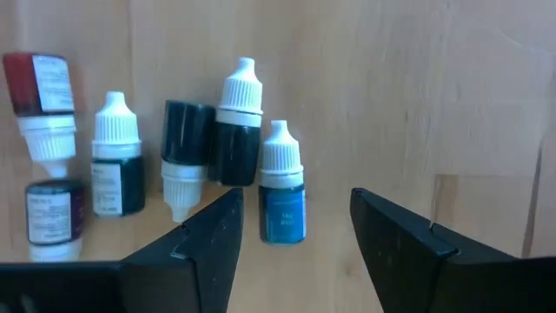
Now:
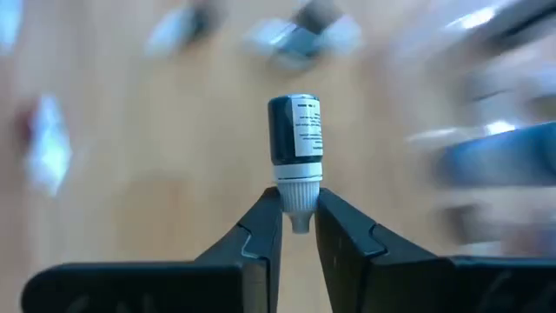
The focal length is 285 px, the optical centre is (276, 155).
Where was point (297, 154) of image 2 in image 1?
moved
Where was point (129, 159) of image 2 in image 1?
hidden
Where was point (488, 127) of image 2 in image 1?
out of view
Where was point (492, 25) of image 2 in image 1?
out of view
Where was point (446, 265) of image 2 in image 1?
on the gripper
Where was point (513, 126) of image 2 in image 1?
out of view
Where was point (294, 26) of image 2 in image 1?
out of view
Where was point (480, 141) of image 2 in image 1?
out of view
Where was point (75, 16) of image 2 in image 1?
out of view
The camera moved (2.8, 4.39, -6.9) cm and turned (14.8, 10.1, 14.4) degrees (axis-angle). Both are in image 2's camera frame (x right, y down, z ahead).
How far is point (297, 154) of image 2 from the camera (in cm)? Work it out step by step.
Same point in image 1: it moved, so can't triangulate
Depth ≈ 9.5 cm
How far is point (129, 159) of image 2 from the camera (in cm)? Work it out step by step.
Same point in image 1: hidden, so can't triangulate
Depth ≈ 17.8 cm
